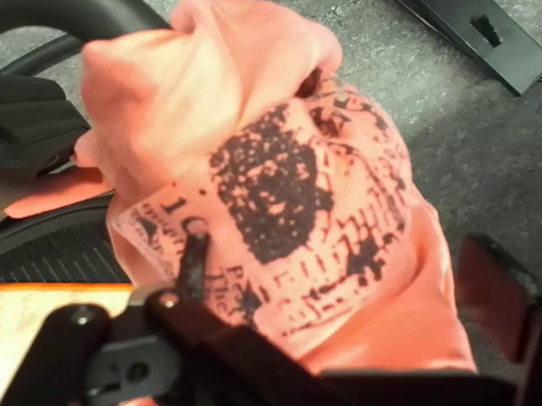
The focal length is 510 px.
camera range to the surface at x=77, y=319 = 10.5 cm.
depth reading for the surface at x=75, y=368 = 9.2 cm.
farther target (the surface at x=190, y=195, the surface at x=5, y=323) = The surface at x=5, y=323.
the surface at x=446, y=215 vs the surface at x=232, y=256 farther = The surface at x=446, y=215.
the surface at x=446, y=215 to the surface at x=75, y=368 straight line = 80.9 cm.
estimated 3D distance, the surface at x=232, y=256 to the surface at x=77, y=319 = 5.9 cm.
the surface at x=397, y=328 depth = 16.4 cm.
est. distance the surface at x=190, y=195 to the surface at x=397, y=328 = 7.7 cm.
